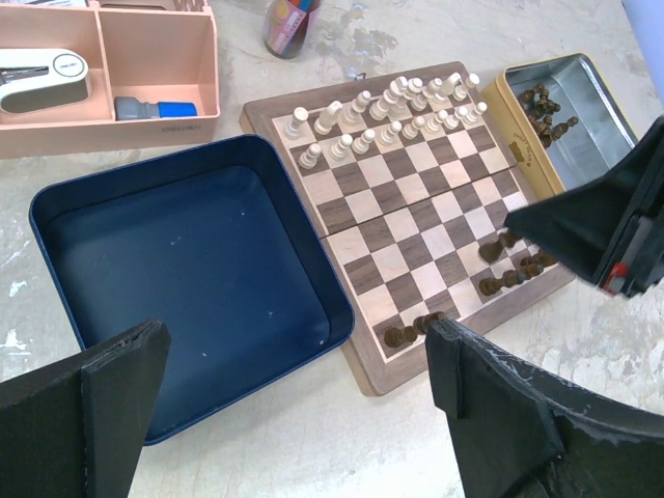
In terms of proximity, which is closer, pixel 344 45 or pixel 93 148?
pixel 93 148

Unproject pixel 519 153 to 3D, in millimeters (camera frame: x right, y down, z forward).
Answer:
(216, -111, 517)

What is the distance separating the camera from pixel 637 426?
0.209 ft

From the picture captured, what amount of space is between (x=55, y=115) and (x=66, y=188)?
75mm

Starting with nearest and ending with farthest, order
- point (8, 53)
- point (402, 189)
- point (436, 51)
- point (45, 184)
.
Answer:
point (8, 53) < point (45, 184) < point (402, 189) < point (436, 51)

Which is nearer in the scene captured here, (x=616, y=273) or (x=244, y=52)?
(x=616, y=273)

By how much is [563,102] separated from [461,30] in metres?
0.18

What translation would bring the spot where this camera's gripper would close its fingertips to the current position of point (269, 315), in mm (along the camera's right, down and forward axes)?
(-44, 30, 231)

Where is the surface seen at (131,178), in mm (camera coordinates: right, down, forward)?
(-154, -53, 338)

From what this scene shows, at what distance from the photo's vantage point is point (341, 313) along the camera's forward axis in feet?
1.22

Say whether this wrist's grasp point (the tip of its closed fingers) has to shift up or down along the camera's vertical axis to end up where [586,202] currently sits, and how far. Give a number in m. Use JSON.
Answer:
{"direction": "up", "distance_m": 0.055}

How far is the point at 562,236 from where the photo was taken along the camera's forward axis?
0.29 meters

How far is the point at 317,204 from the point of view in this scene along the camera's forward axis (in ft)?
1.32

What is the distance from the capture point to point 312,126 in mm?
425

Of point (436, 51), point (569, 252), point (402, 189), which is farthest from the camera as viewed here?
point (436, 51)

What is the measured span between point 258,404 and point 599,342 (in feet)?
1.33

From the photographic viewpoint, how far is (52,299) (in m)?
0.32

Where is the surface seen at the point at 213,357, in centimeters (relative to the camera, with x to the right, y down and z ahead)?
(-9.4, 8.6, 35.1)

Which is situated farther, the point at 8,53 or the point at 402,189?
the point at 402,189

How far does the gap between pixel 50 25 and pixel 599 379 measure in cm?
61.4

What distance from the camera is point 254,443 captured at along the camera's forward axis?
34.6 cm

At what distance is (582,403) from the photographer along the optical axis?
7.9cm

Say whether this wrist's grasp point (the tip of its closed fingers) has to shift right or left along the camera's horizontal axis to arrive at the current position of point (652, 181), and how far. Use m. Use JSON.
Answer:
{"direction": "right", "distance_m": 0.177}

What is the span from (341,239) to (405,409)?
0.539ft

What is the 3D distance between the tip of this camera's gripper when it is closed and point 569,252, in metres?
0.21

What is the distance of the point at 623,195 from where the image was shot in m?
0.25

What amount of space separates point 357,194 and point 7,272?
28.7 centimetres
